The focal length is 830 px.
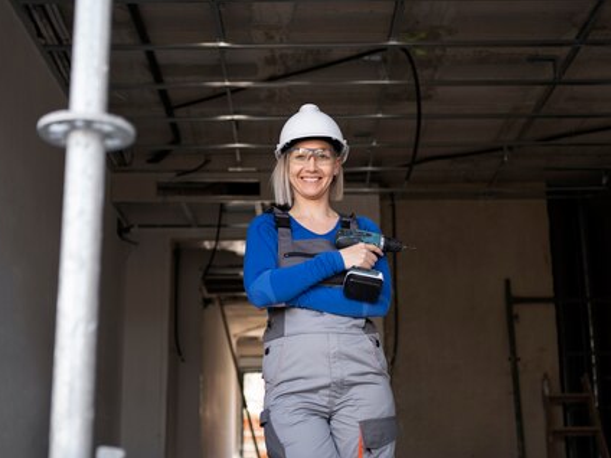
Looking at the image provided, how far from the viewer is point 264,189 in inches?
254

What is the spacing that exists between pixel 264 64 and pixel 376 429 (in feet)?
11.9

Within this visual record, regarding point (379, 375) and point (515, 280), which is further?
point (515, 280)

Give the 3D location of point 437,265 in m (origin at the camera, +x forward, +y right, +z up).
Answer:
(7.44, 1.18, -0.33)

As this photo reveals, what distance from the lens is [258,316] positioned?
38.2 ft

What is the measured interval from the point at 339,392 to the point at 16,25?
2982mm

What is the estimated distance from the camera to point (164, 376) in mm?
6835

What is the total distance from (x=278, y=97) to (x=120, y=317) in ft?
7.99

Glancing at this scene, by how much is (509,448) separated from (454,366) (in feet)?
2.69

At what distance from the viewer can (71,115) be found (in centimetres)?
85

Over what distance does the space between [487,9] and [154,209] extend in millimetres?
3461

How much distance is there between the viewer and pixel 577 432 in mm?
6736

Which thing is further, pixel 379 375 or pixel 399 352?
pixel 399 352

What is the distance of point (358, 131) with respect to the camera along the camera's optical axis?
6.20 m

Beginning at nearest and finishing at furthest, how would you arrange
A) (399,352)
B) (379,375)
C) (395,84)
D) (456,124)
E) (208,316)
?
(379,375)
(395,84)
(456,124)
(399,352)
(208,316)

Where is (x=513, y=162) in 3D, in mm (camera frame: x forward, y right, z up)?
(6857, 1719, 552)

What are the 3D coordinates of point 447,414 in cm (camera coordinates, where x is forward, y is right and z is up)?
(709, 122, -159)

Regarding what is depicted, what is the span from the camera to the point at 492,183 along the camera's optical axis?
23.6ft

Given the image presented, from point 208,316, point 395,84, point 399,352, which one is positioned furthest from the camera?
point 208,316

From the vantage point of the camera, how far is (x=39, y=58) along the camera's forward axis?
14.8 ft

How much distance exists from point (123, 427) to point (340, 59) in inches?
139

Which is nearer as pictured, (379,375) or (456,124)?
(379,375)

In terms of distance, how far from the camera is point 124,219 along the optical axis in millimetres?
6926
